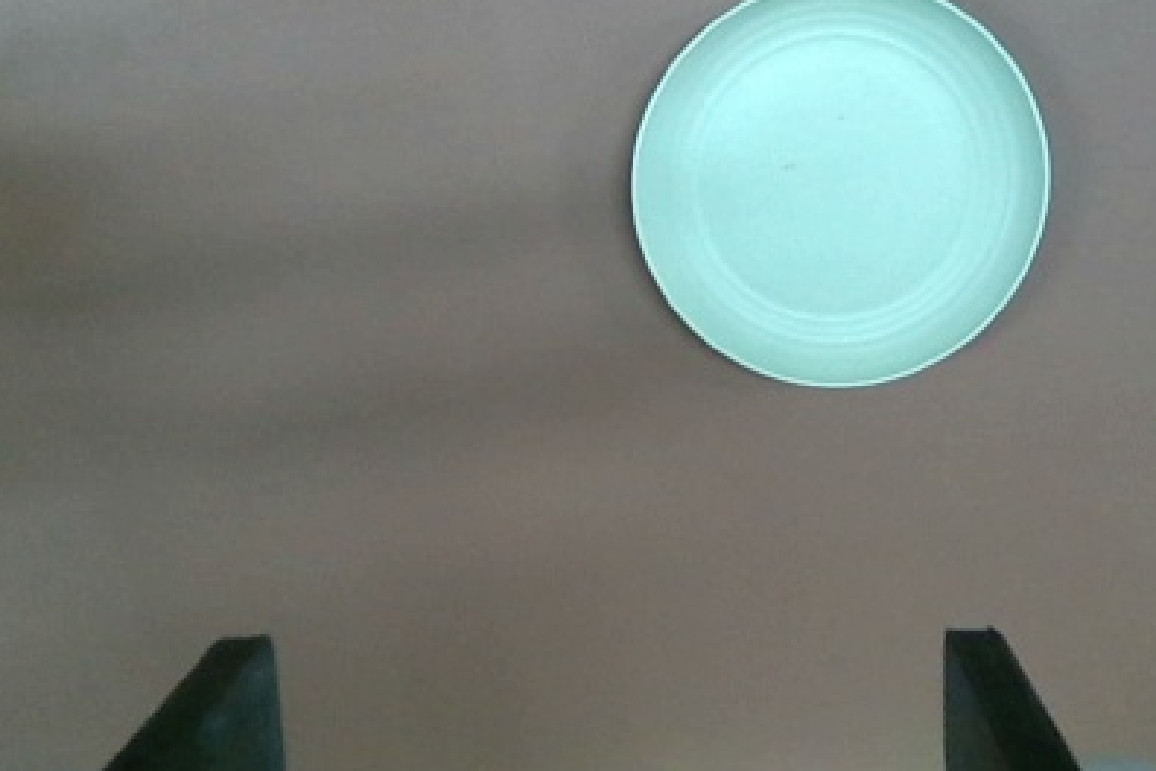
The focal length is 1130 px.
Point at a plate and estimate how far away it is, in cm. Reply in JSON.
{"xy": [839, 185], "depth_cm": 63.0}
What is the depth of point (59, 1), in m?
0.63
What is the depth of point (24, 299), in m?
0.67
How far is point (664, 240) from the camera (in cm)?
62.9
